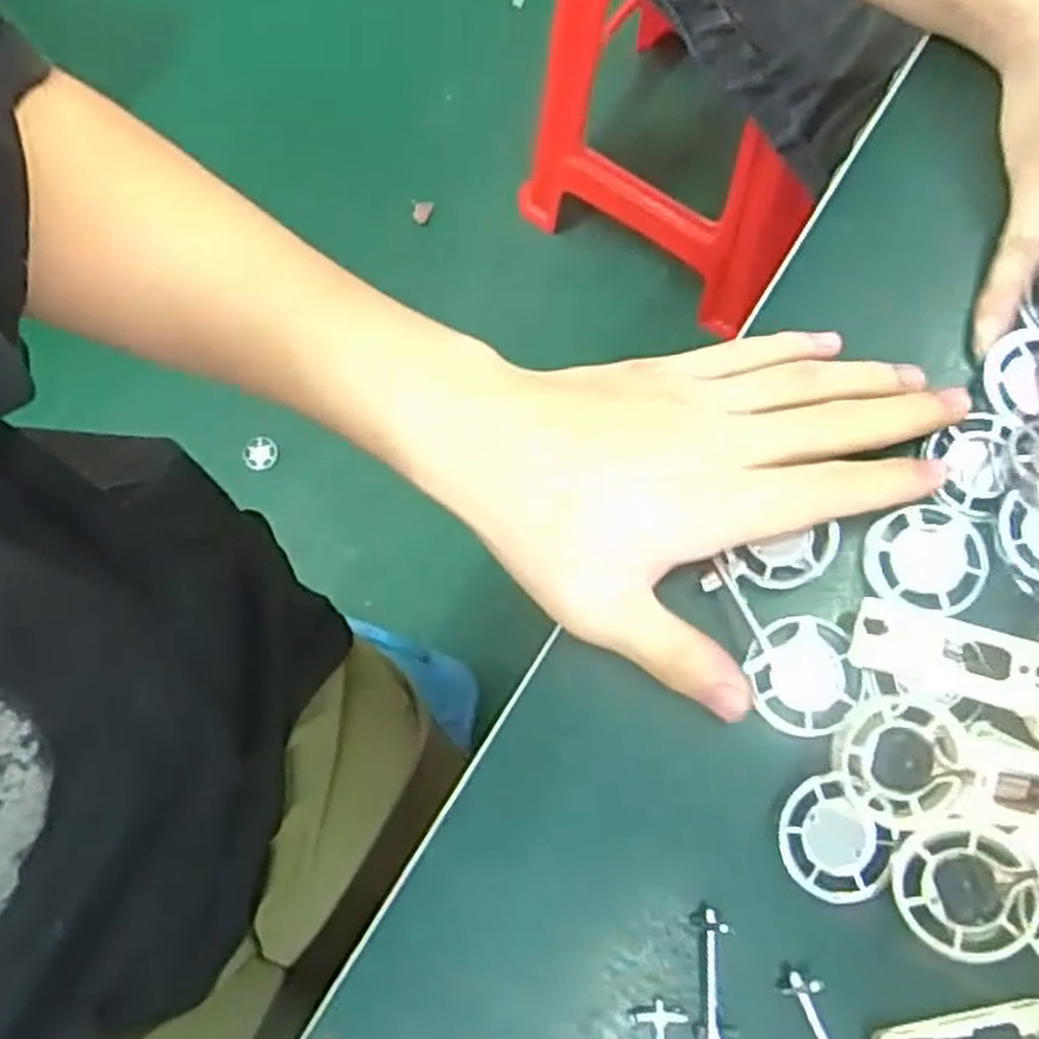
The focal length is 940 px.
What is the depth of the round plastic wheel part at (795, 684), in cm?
31.1
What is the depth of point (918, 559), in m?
0.317
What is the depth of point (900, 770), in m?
0.288
